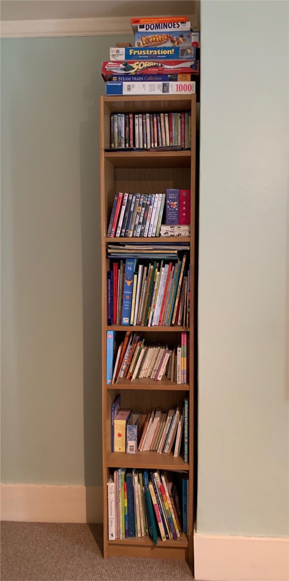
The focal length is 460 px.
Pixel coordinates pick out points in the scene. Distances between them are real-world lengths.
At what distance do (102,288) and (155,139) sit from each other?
26.9 inches

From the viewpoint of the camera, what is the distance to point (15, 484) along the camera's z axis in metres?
2.42

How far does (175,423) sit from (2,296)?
1.10 m

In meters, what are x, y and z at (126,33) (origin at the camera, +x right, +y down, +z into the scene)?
(-0.09, -1.24, 2.22)

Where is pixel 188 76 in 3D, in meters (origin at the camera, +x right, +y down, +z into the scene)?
(0.18, -0.87, 1.87)

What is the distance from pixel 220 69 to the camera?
179cm

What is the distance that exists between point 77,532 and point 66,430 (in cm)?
49

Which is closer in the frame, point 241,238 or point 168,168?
point 241,238

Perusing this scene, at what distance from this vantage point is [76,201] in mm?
2316

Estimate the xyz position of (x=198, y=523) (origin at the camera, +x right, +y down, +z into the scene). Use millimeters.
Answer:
(228, 986, 1940)

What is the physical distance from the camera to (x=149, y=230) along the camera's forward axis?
1962 mm

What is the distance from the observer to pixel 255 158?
1.81 metres

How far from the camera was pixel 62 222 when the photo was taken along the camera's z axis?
233cm

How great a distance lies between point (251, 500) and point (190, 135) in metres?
1.55

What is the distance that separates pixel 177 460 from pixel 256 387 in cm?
50

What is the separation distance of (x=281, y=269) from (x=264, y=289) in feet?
0.33

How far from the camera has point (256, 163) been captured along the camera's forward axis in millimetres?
1812

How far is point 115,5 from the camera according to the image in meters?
2.09

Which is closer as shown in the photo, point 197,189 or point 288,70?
point 288,70

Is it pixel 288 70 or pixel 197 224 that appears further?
pixel 197 224

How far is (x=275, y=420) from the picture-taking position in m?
1.88
